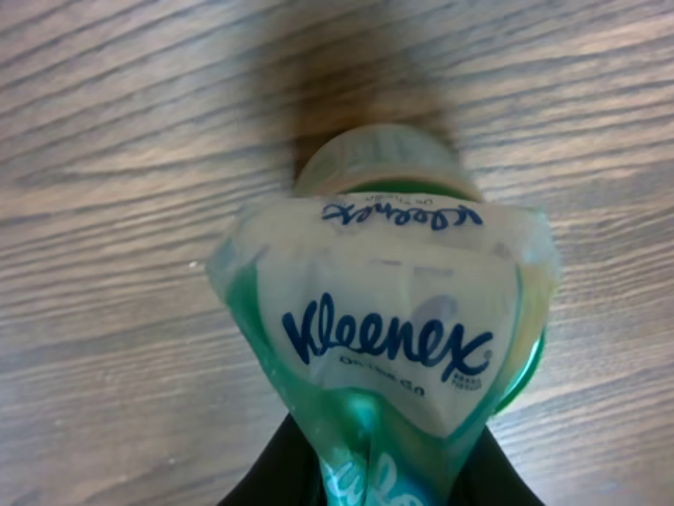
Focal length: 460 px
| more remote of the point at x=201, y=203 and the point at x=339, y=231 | point at x=201, y=203 |
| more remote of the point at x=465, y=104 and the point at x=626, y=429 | point at x=626, y=429 |
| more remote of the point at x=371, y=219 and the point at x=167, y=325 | point at x=167, y=325 |
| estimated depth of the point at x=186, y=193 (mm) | 177 |
